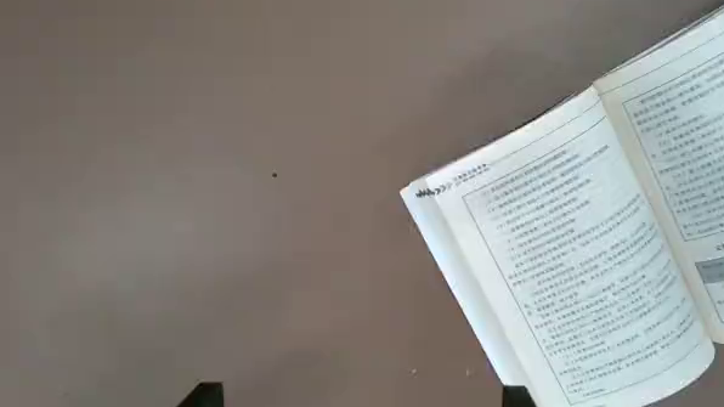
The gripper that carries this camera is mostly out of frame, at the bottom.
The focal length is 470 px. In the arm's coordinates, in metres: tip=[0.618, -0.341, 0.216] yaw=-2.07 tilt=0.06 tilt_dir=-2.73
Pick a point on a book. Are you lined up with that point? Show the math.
Book: pixel (603, 241)
Where the gripper would land: (371, 257)
Gap right in the image: about 0.166 m
Gap up in the image: about 0.017 m
Image right, in the arm's axes = (cos(yaw), sin(yaw)) = (cos(-2.07), sin(-2.07)) = (-0.479, -0.878)
Image up, in the arm's axes = (-sin(yaw), cos(yaw)) = (0.878, -0.479)
Move = gap right * image right + gap up * image up = 0.166 * (-0.479, -0.878) + 0.017 * (0.878, -0.479) = (-0.065, -0.154) m
Target = tip + move = (0.618, -0.341) + (-0.065, -0.154) = (0.553, -0.495) m
Length of the move = sqrt((-0.065)^2 + (-0.154)^2) = 0.167 m
Lined up (within 0.02 m)? 0.167 >= 0.02, so no
